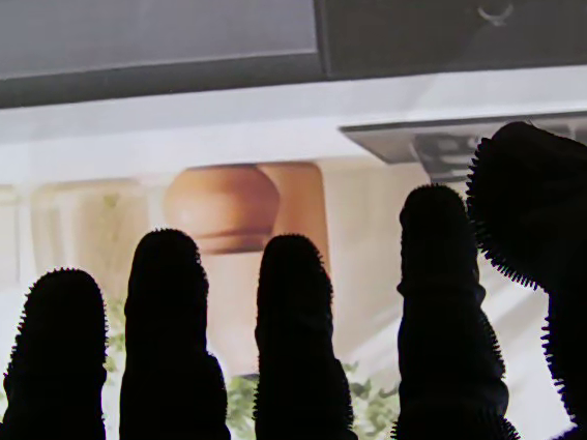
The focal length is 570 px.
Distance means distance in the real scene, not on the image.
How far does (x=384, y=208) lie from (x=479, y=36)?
0.456 ft

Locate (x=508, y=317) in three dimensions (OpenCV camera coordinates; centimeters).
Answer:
(14.9, 6.7, 38.4)

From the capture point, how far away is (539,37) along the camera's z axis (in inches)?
15.03

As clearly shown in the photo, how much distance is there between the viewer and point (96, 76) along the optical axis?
0.40 metres

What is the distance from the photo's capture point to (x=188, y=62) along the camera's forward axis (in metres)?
0.40

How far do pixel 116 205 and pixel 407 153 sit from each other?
0.669ft

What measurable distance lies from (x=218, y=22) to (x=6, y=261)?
0.719 ft

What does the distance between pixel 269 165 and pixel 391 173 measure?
85 mm

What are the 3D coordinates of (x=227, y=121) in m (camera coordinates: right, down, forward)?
(-0.045, -0.068, 0.393)

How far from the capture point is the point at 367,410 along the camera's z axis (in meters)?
0.40

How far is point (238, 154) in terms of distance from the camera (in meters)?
0.39

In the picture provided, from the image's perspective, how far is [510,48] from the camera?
1.256ft

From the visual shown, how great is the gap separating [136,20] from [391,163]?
0.670 feet

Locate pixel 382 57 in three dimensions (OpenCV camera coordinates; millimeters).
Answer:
(63, -114, 387)

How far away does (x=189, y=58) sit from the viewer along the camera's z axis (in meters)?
0.40

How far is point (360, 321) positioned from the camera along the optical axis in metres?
0.40

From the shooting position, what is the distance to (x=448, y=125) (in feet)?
1.27

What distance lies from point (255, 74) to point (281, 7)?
0.05 m
